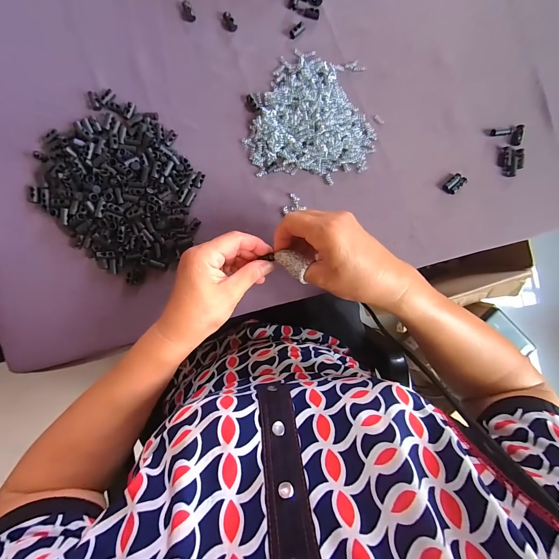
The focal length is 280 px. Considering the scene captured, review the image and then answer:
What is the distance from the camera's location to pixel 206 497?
0.193 metres

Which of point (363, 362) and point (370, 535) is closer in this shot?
point (370, 535)

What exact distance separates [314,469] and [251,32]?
0.456 metres

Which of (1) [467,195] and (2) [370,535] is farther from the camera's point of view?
(1) [467,195]

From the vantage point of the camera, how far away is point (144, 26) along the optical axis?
335 millimetres

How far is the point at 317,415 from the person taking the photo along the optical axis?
243 millimetres

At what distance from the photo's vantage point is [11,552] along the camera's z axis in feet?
0.634

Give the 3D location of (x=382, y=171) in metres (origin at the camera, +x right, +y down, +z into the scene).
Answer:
(0.130, -0.136, 0.358)

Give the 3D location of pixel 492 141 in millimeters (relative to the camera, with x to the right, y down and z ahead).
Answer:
(279, -180, 373)

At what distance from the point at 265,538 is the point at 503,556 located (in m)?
0.135

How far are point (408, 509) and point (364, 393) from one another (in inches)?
3.47

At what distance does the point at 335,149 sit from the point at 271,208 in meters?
0.104

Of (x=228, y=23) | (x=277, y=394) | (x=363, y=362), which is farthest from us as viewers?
(x=363, y=362)

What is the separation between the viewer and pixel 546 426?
0.241m

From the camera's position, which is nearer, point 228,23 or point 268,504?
point 268,504

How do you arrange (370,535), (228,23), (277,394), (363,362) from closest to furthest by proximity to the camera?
(370,535), (277,394), (228,23), (363,362)

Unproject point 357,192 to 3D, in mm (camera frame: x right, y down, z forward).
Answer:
(99, -110, 361)

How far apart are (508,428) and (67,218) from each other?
1.586ft

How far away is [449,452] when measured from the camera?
21.5cm

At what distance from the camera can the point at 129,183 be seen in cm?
32.8

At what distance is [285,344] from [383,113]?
31.7 cm

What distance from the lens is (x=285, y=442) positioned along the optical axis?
0.225 meters

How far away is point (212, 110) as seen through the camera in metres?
0.342
